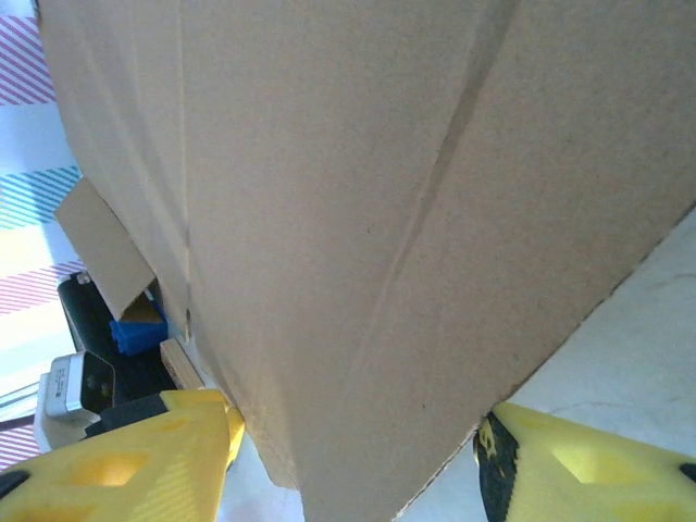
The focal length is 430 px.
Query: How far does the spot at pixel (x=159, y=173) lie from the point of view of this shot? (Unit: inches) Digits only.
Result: 10.5
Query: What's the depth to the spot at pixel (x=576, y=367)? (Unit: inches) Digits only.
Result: 4.1
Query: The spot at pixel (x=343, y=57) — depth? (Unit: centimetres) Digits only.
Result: 12.1
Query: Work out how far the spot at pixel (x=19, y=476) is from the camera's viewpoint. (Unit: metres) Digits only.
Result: 0.063
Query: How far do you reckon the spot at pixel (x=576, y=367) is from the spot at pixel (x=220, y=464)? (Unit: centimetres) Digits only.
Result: 8.6
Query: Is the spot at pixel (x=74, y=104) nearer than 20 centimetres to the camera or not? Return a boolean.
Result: False
